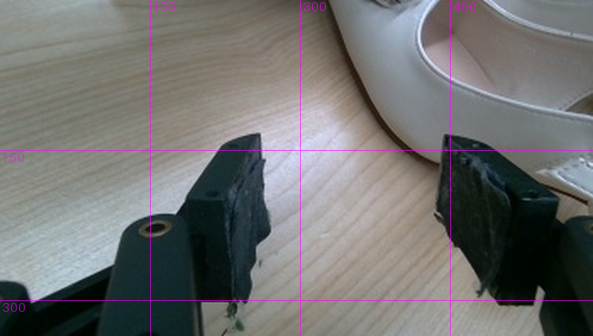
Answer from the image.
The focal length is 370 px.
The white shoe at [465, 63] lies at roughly 19.4 cm from the camera.
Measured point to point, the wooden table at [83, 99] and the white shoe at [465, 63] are 18.1 cm apart.
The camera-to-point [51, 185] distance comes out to 12.3 cm.
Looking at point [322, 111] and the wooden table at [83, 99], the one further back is point [322, 111].
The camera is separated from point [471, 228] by 8.4 cm.
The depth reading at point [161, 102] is 14.6 cm.
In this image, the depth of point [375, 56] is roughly 15.7 cm.
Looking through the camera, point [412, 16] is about 14.9 cm away.
